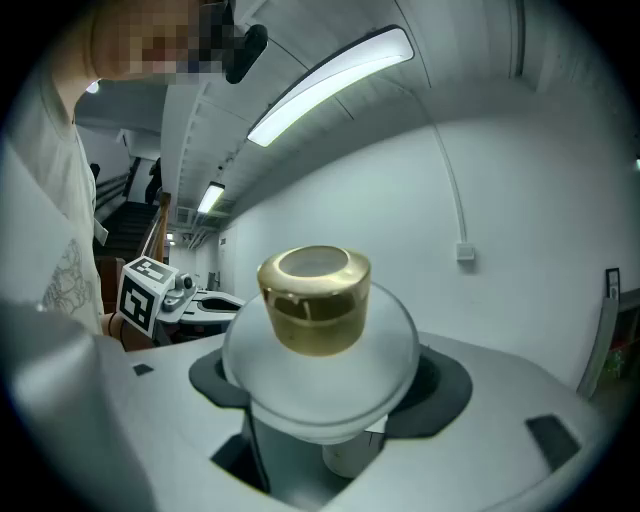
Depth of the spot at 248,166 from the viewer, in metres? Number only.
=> 1.687
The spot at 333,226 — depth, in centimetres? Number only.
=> 112.2
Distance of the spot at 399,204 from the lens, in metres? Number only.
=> 0.815
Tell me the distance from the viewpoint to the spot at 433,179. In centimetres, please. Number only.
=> 68.2
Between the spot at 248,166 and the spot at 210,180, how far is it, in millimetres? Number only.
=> 749
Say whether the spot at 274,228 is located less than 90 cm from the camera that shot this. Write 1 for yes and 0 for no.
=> 0
